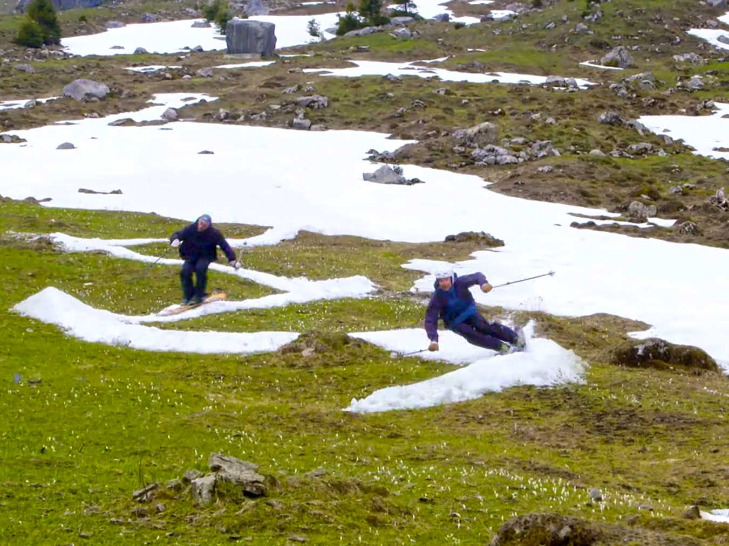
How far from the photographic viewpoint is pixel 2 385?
1897cm

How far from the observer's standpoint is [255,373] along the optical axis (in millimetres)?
22137

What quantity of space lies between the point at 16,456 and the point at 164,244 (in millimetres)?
24315

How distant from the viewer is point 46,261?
3308 centimetres

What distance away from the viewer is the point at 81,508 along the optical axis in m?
11.9

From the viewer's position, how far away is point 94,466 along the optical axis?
14082mm

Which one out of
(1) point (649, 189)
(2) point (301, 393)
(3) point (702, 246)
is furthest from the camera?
(1) point (649, 189)

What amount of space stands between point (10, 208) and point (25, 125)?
34.0 metres

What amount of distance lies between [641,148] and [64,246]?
47530 mm

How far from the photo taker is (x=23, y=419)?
16.6 m

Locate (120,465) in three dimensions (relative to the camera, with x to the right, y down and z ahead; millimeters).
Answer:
(-3638, 2873, 14275)

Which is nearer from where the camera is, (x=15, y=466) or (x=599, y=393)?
(x=15, y=466)

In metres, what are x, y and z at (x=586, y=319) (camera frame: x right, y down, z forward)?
(7.50, 1.57, 32.21)

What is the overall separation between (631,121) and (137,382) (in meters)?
65.6

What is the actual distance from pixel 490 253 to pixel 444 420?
2429 cm

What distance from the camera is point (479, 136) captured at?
7040 cm

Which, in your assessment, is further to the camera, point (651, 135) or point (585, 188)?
point (651, 135)

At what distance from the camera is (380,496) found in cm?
1293

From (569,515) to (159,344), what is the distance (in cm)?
1430

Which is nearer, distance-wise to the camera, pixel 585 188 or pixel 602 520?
pixel 602 520

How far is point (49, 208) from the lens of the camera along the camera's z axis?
148ft

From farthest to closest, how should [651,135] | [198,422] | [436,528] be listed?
1. [651,135]
2. [198,422]
3. [436,528]

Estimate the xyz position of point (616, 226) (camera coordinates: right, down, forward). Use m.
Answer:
(13.16, -2.45, 49.87)
